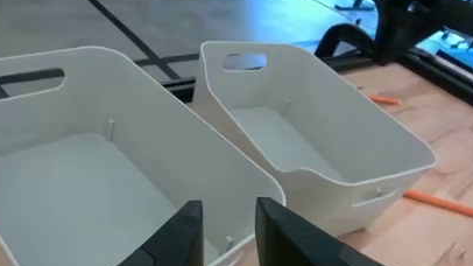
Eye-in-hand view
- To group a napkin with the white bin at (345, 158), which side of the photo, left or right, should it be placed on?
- right
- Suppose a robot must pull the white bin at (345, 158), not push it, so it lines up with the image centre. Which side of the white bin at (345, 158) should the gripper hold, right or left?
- left
